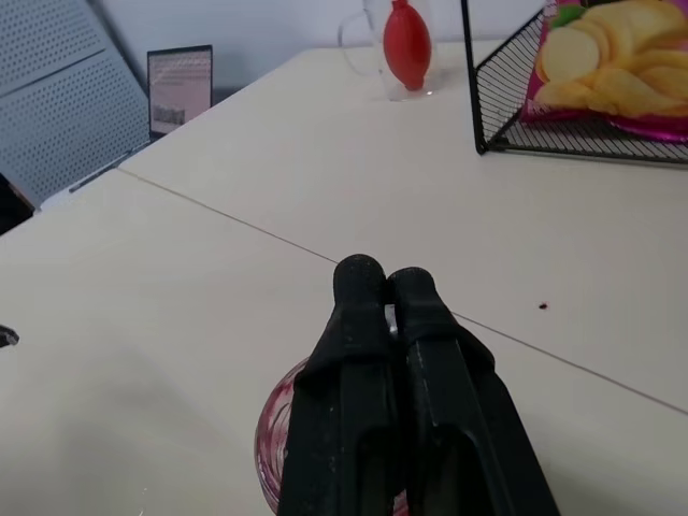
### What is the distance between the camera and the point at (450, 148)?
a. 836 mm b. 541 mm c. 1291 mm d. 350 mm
d.

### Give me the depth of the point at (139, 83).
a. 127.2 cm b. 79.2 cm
a.

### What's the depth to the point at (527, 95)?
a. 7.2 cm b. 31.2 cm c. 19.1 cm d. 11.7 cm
b.

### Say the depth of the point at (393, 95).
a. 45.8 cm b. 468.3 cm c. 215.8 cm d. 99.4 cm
a.

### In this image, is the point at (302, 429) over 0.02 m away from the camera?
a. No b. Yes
b.

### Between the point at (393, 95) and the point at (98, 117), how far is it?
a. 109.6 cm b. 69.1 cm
a.

